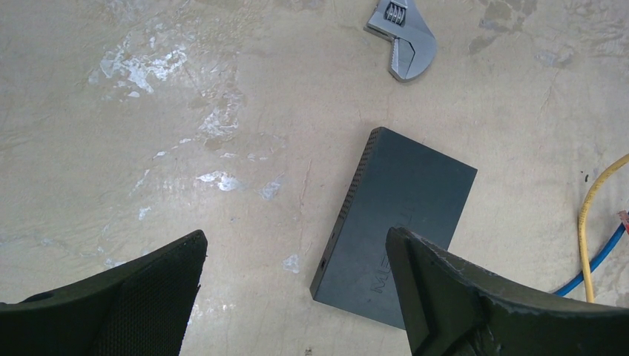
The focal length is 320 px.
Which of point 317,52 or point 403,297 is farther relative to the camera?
point 317,52

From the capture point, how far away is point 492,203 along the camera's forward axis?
1.046 ft

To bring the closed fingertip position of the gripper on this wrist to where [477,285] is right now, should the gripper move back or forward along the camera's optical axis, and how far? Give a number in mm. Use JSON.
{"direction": "back", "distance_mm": 67}

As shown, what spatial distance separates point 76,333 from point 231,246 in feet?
0.726

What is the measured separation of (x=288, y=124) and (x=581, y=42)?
32.0 centimetres

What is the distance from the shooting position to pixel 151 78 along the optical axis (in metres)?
0.264

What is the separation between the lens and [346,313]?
0.977ft

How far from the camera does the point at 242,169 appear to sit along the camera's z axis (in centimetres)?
27.8

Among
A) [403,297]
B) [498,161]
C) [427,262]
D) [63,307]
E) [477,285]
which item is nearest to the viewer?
[63,307]

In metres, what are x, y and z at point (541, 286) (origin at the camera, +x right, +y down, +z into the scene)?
(0.234, 0.111, 0.331)

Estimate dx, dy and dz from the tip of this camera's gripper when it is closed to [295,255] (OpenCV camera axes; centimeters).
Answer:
(-1.4, 4.3, 14.0)

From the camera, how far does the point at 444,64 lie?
30.6 cm

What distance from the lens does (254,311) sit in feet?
0.931

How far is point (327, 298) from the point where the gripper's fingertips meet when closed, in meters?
0.143

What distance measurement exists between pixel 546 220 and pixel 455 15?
0.228 meters

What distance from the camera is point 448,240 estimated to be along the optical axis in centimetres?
28.5

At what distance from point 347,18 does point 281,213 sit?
0.187 meters

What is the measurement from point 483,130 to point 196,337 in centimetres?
33.1

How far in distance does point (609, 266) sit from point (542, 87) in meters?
0.209

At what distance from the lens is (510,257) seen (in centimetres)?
32.4

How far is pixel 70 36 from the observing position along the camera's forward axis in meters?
0.253

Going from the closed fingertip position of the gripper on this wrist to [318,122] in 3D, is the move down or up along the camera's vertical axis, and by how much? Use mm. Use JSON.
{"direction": "up", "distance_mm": 77}

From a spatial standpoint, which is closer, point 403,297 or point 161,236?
point 403,297

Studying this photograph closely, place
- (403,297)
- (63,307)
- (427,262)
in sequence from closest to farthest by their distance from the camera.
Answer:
(63,307) < (427,262) < (403,297)

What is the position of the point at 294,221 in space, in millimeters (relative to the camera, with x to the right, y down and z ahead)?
(-23, 36, 287)

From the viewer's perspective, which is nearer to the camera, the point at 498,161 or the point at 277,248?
the point at 277,248

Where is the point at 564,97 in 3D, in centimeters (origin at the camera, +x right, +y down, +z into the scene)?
(25.6, -8.7, 32.9)
